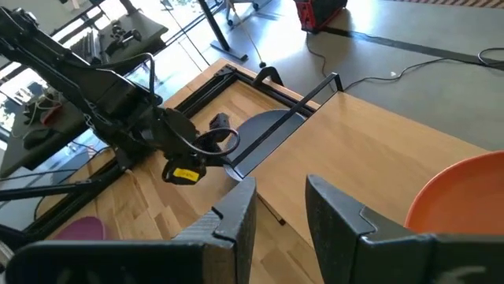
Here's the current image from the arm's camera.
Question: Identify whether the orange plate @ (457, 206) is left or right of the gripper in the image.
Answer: Right.

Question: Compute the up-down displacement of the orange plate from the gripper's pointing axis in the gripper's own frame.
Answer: Down by 6.6 cm.

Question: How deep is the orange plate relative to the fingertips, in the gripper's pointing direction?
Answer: About 8.0 cm.

